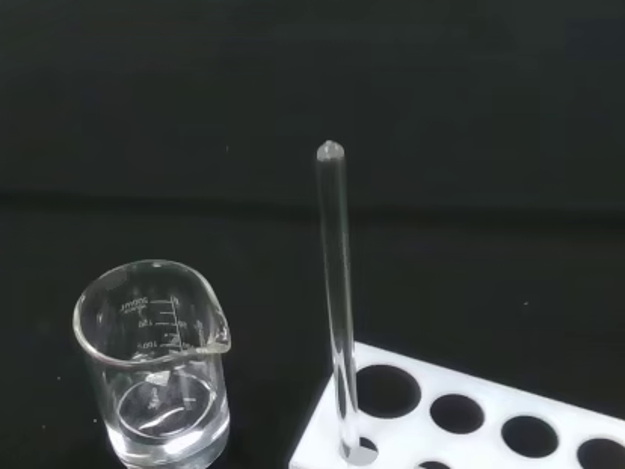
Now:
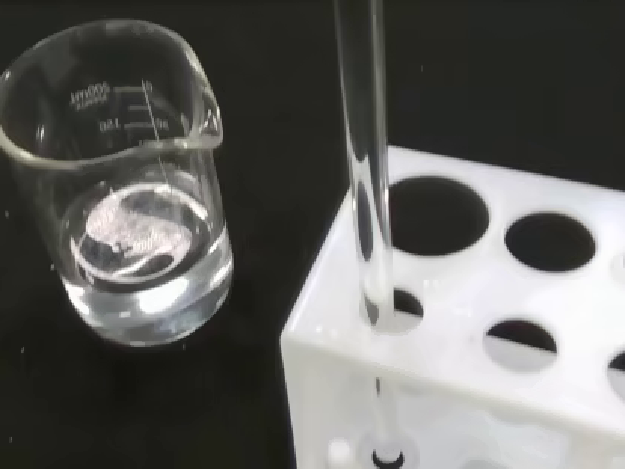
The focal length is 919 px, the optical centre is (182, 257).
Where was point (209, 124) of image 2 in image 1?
[220, 336]
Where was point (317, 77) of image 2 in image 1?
[286, 280]
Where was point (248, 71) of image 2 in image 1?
[235, 273]
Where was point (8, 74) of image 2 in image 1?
[84, 296]
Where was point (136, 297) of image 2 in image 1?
[162, 447]
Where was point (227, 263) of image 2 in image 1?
[225, 421]
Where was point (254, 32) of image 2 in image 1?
[239, 242]
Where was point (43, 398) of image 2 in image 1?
out of view
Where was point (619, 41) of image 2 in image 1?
[500, 262]
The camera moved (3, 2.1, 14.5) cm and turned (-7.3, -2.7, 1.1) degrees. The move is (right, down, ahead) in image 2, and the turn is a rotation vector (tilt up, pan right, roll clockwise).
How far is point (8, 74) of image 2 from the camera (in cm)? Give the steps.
In image 1: (84, 296)
Lens distortion: small
Without the rotation = (84, 296) rotated by (7.3, 2.7, -1.1) degrees = (127, 180)
Shift in x = 127 - 8 = 119 px
Pixels from centre = 127 - 182 = -55 px
Depth = (focal length · move right - pixels from centre · move ahead) / shift = (919 · 3 - (-55) · 14.5) / 119 = (2757 - (-797.5)) / 119 = 3554.5 / 119 = 29.9 cm
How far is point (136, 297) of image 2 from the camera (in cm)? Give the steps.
In image 1: (162, 447)
Lens distortion: small
Without the rotation = (162, 447) rotated by (7.3, 2.7, -1.1) degrees = (208, 327)
Shift in x = 208 - 136 = 72 px
Pixels from centre = 208 - 182 = 26 px
Depth = (focal length · move right - pixels from centre · move ahead) / shift = (919 · 3 - 26 · 14.5) / 72 = (2757 - 377) / 72 = 2380 / 72 = 33.1 cm
